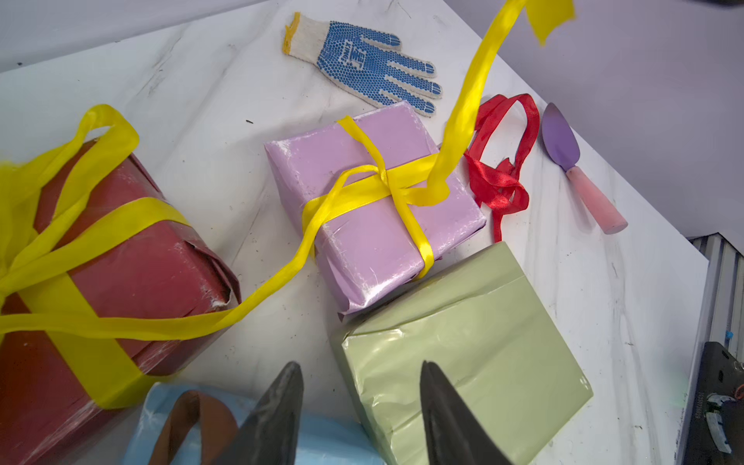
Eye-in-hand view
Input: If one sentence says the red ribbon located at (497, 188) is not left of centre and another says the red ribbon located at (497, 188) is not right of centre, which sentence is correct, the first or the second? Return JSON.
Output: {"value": "the first"}
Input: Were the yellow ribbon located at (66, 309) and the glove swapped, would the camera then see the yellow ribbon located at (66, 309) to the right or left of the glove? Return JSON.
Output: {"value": "right"}
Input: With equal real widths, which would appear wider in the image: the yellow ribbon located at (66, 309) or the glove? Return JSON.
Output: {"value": "the yellow ribbon"}
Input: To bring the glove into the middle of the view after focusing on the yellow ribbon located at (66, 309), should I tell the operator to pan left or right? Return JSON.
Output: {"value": "right"}
